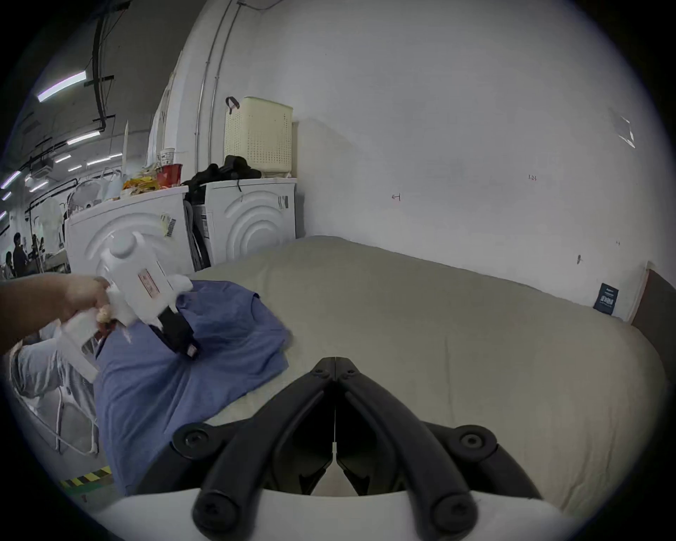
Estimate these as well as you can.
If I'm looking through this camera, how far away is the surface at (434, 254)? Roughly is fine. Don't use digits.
Thirty-five inches
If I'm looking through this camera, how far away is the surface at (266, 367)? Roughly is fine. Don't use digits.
Twelve inches
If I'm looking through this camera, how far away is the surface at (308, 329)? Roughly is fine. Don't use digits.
Sixteen inches
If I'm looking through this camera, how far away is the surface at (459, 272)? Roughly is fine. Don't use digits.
Twenty-eight inches
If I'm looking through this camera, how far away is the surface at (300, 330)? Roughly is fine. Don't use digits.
Fifteen inches
